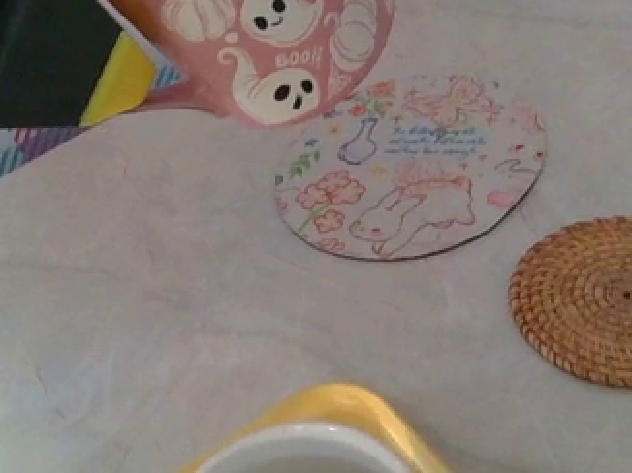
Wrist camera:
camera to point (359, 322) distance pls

40.7cm

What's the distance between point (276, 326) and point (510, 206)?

15.0cm

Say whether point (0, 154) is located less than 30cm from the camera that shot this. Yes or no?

No

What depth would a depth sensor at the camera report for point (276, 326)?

42.0cm

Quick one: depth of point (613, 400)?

34.0cm

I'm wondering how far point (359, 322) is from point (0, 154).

41.6cm

